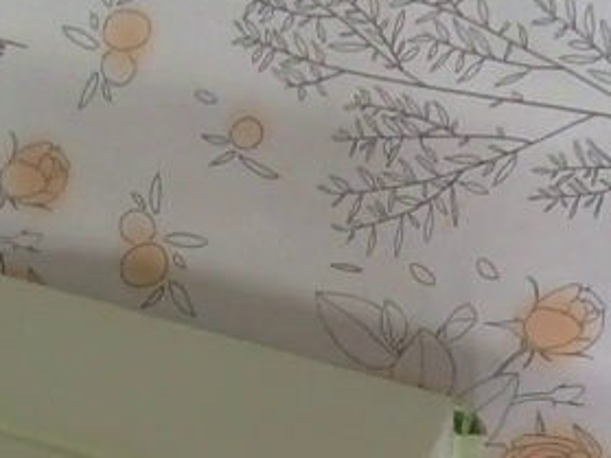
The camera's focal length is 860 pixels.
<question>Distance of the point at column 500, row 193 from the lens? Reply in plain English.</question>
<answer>Approximately 8.1 inches.</answer>
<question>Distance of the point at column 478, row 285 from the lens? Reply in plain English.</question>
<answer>I'd say 8.0 inches.</answer>
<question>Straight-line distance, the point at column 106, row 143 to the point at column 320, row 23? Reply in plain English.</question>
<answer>approx 2.5 inches</answer>
